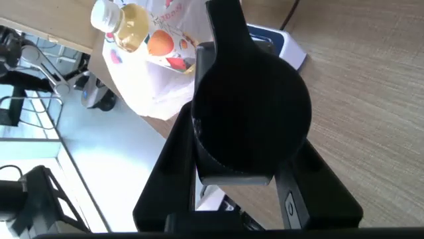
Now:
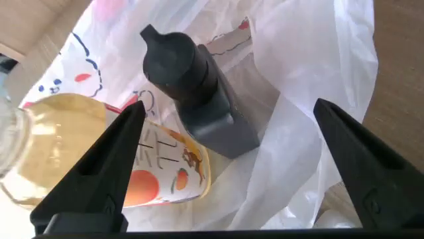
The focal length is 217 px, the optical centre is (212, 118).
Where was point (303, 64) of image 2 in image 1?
out of view
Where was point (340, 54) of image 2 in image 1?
out of view
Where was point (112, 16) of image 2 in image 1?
out of view
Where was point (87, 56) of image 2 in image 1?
[123, 1]
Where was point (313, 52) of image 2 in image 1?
out of view
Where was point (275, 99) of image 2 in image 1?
out of view
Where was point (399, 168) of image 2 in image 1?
on the gripper
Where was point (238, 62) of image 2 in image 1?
out of view
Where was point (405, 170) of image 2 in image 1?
on the gripper
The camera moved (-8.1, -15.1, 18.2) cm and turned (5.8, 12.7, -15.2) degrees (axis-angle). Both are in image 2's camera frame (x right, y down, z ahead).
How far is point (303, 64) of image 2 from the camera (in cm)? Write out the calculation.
Match in image 1: out of view, so can't triangulate
Depth ~ 17.8 cm
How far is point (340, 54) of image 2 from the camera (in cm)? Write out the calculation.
Match in image 1: out of view, so can't triangulate
Depth ~ 15.6 cm
